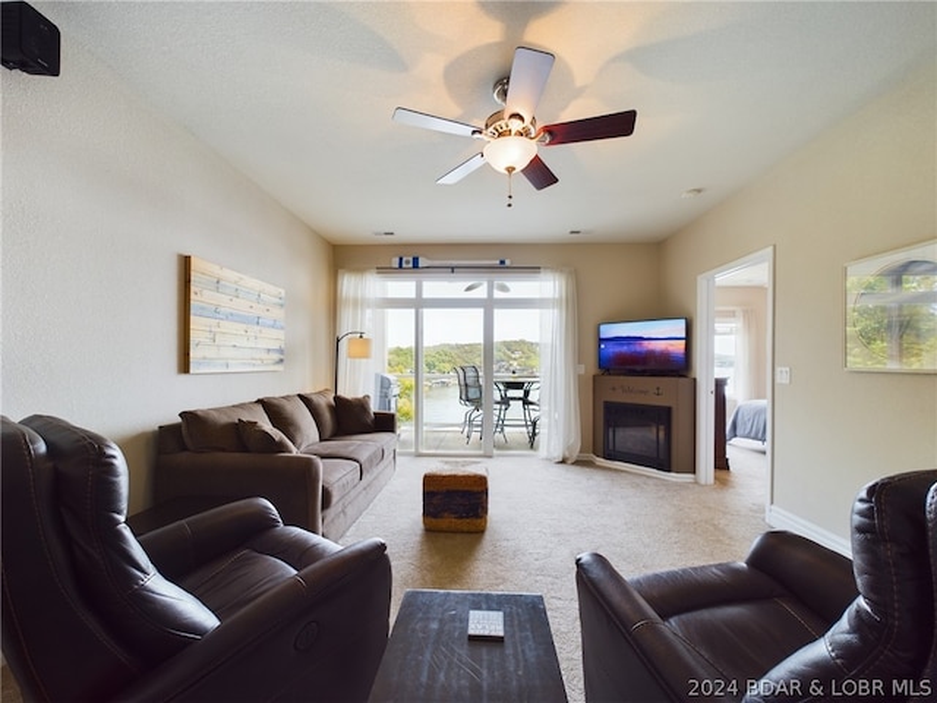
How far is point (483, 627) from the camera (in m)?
1.151
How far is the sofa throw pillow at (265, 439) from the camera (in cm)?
232.6
